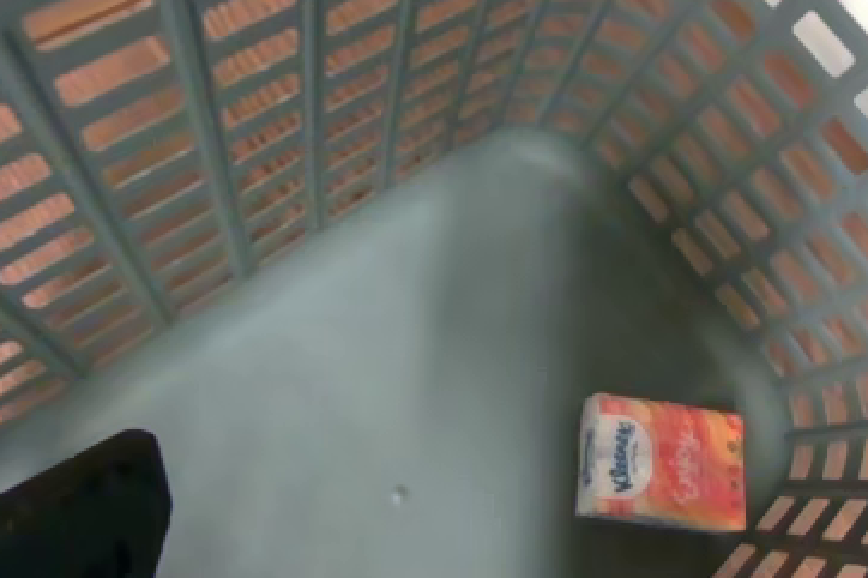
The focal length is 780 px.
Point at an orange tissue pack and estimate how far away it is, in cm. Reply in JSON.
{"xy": [660, 466], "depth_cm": 34.1}
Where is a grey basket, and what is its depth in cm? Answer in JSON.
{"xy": [370, 56], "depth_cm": 25.9}
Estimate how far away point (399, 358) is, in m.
0.354
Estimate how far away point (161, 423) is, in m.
0.317
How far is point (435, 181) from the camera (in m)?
0.385
